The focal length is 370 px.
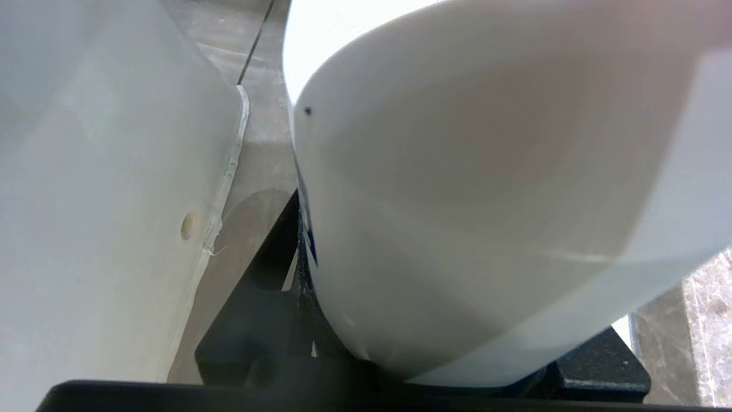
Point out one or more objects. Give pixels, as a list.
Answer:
- white bottle (486, 201)

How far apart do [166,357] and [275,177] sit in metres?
0.137

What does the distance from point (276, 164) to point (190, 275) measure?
0.322ft

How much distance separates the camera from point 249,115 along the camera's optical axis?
28.7 centimetres

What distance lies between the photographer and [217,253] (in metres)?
0.257

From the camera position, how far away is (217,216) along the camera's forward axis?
264mm

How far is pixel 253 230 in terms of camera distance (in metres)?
0.264

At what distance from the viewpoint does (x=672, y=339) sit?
0.227 m

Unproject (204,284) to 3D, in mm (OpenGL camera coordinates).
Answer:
(-110, -55, -249)

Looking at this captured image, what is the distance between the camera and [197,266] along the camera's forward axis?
0.251m

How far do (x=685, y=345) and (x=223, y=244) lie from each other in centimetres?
30.3

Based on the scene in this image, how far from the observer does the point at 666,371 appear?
22.6 centimetres

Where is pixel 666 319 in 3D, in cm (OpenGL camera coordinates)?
(19.3, -7.5, -23.4)

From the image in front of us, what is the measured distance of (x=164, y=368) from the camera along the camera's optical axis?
225mm
